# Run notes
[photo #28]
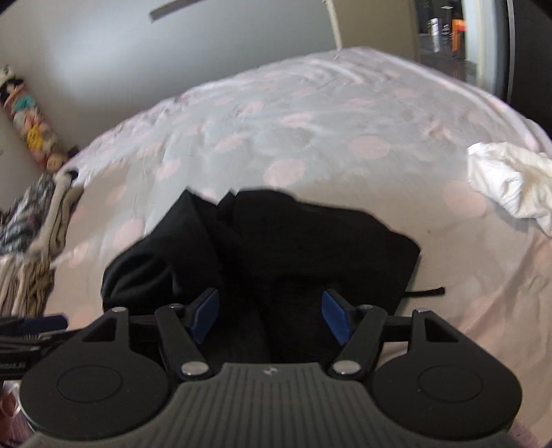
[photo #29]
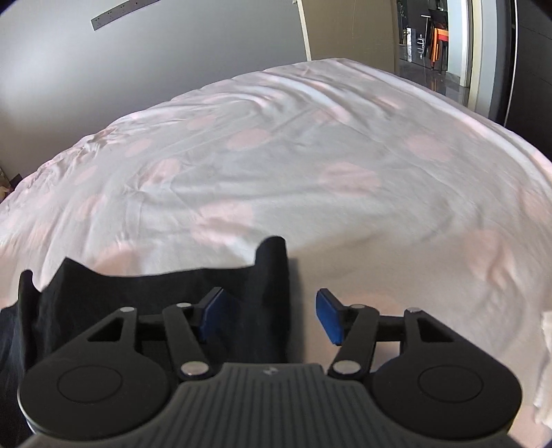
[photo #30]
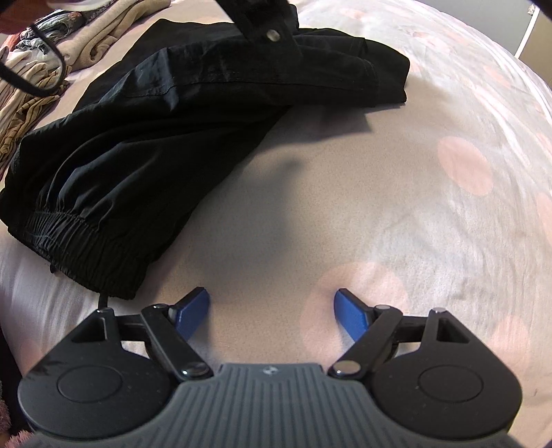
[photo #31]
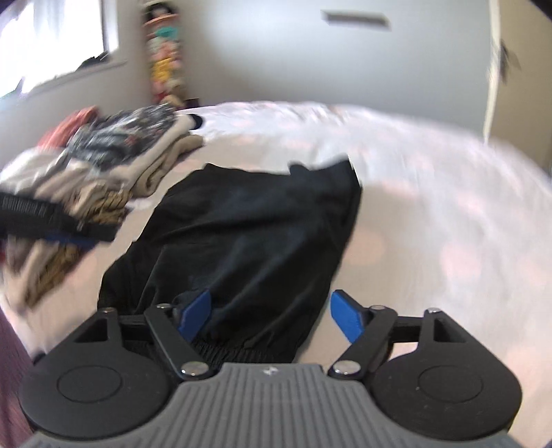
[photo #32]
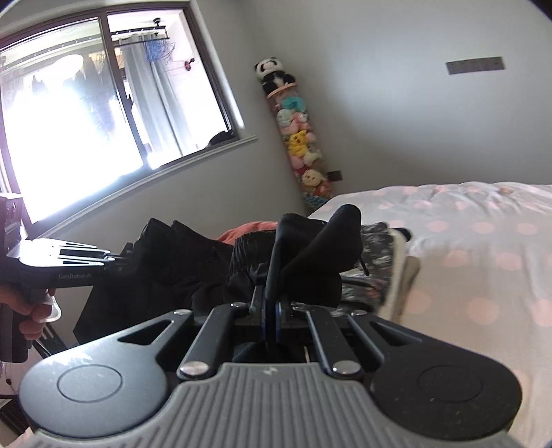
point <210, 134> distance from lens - 191.6 centimetres
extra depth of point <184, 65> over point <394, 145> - 68.0 centimetres
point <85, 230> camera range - 110.7 centimetres
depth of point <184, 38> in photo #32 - 200.7 centimetres
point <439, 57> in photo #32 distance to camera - 111.7 centimetres
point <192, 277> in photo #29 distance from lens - 23.4 centimetres
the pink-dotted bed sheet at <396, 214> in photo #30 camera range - 16.9 centimetres
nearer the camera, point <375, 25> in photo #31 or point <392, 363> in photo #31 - Point <392, 363> in photo #31
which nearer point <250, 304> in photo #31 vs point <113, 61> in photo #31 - Point <250, 304> in photo #31
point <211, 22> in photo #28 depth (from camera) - 130.3 centimetres
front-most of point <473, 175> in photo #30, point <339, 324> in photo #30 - Point <339, 324> in photo #30
